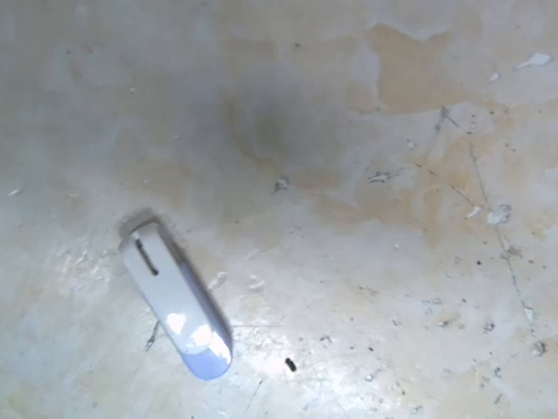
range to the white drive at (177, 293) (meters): 0.156
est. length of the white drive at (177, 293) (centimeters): 6.0
